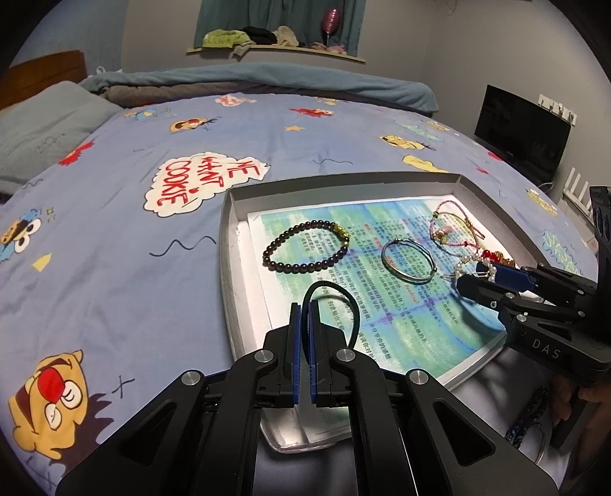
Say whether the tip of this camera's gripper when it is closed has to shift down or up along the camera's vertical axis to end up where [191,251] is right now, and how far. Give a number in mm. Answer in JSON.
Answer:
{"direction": "up", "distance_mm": 35}

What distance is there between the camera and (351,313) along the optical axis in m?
0.146

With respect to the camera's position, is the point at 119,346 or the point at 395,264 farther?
the point at 395,264

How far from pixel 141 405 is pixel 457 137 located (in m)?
1.053

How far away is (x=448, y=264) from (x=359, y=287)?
97 mm

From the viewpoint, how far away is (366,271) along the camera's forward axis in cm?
17.4

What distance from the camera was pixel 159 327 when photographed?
0.401ft

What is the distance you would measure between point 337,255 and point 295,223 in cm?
5.0

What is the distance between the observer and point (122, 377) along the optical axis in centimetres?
9.2

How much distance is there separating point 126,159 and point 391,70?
248.4 cm

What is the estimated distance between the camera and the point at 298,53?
1.549 metres

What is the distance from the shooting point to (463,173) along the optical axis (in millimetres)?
389

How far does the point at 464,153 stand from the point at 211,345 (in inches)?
29.18

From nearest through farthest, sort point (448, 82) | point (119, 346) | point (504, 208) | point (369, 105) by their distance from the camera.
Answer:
point (119, 346), point (504, 208), point (369, 105), point (448, 82)

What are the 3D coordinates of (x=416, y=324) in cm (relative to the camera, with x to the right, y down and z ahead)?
(7.5, 4.9, 14.2)

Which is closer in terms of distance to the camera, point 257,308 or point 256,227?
point 257,308

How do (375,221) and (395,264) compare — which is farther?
(375,221)

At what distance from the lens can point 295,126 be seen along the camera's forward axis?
18.11 inches

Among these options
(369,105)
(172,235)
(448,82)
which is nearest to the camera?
(172,235)

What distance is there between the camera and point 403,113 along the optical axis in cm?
84.9

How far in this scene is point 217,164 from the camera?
27.9 centimetres

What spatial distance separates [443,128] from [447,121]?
120.9 centimetres

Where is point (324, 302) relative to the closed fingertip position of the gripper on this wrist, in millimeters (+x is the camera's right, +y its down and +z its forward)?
(12, -2, 20)

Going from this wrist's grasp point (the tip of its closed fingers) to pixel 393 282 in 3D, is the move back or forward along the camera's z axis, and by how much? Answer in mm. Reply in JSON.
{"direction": "forward", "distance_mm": 37}

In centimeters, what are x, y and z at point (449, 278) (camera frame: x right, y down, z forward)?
(12.3, 2.3, 17.4)

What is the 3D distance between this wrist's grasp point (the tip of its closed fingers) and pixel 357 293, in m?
0.046

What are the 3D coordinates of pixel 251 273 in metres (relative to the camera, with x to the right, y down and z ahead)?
(-0.039, 0.015, 0.164)
